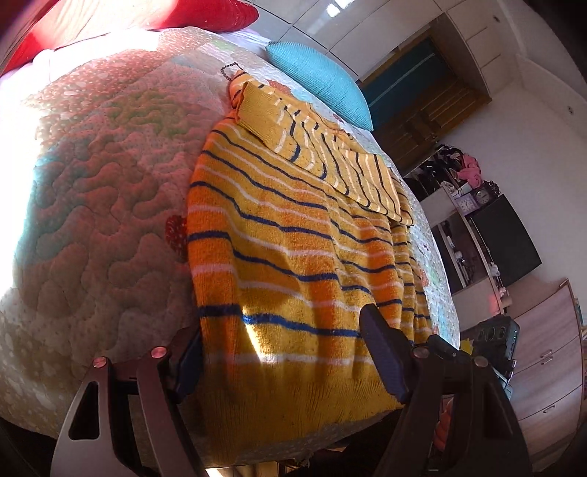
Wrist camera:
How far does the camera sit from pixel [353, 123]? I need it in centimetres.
65.0 centimetres

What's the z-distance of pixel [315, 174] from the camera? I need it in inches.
10.1 inches

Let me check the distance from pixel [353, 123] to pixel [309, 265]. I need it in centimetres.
66.9 centimetres

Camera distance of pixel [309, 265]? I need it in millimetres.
166 millimetres

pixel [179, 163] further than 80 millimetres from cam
Yes

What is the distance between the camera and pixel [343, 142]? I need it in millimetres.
386 millimetres

